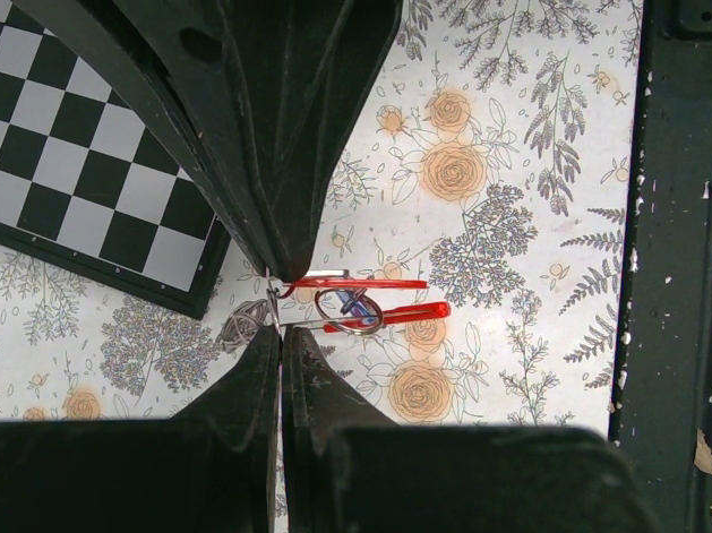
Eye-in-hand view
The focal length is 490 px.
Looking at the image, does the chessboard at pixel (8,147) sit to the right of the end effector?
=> No
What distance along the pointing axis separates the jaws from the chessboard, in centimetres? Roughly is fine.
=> ~22 cm
